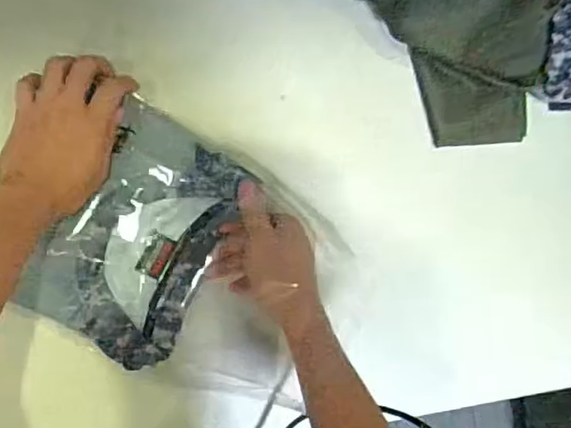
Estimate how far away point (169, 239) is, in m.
0.552
